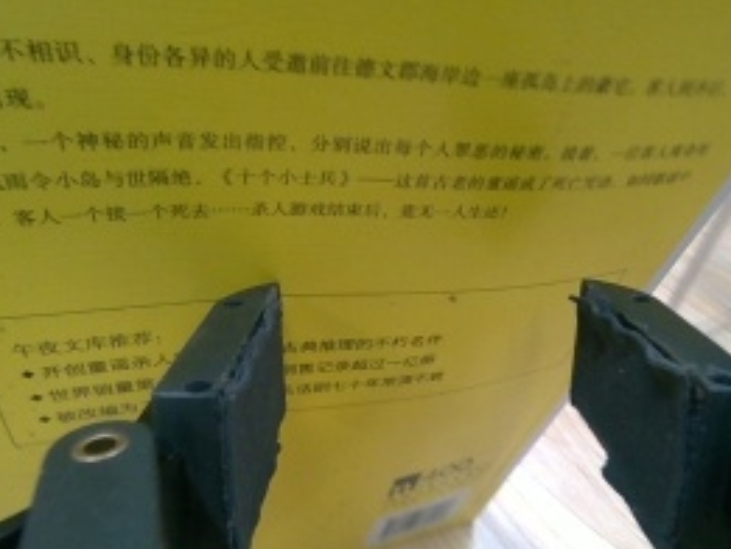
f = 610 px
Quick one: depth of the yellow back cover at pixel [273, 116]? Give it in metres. 0.093 metres
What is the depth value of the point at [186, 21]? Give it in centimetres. 8.0 centimetres
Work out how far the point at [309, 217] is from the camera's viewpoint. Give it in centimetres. 10.7 centimetres
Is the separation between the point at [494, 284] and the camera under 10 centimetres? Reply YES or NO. NO
